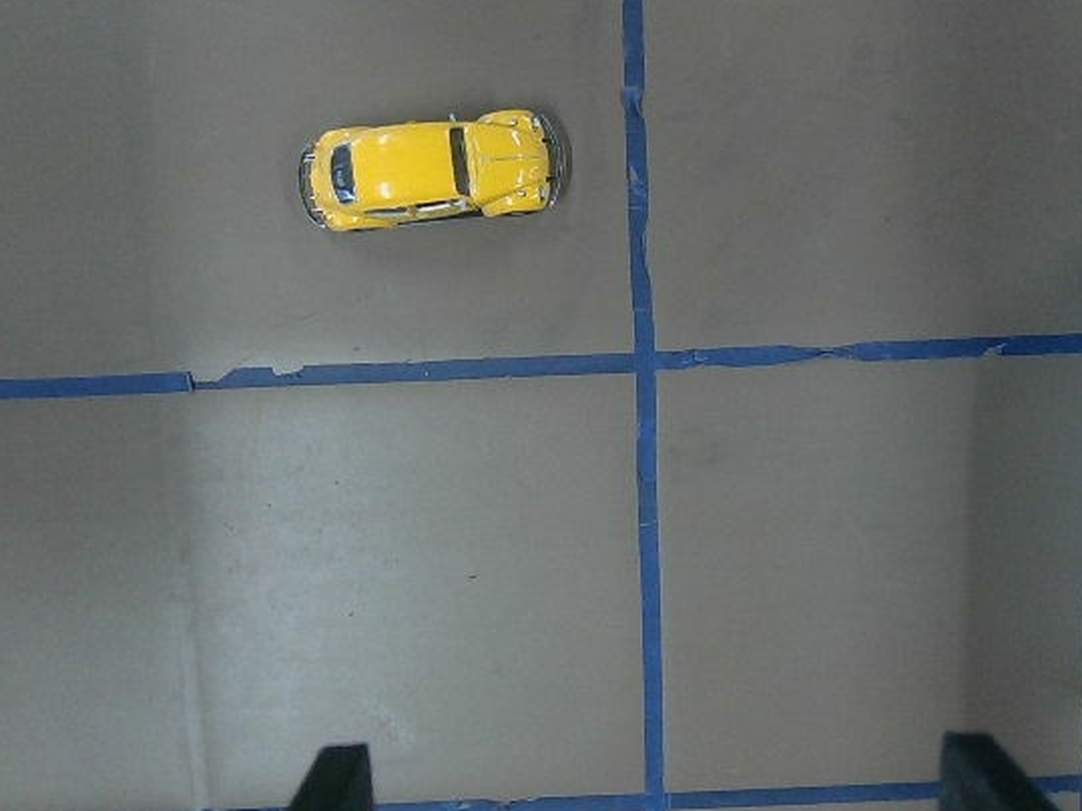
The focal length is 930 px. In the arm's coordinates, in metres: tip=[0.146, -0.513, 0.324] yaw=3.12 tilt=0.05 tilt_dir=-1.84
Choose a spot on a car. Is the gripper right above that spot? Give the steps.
Car: at (368, 177)
Spot straight below the gripper: (601, 503)
Gap right in the image ≈ -0.103 m
Gap up in the image ≈ 0.160 m
Image right, in the arm's axes = (cos(yaw), sin(yaw)) = (cos(3.12), sin(3.12)) = (-1.000, 0.022)
Image up, in the arm's axes = (-sin(yaw), cos(yaw)) = (-0.022, -1.000)
Move = gap right * image right + gap up * image up = -0.103 * (-1.000, 0.022) + 0.160 * (-0.022, -1.000) = (0.099, -0.162) m
Goal = tip + move = (0.146, -0.513) + (0.099, -0.162) = (0.245, -0.675) m
Length of the move = sqrt(0.099^2 + (-0.162)^2) = 0.190 m
Lined up (within 0.02 m)? 0.190 >= 0.02, so no
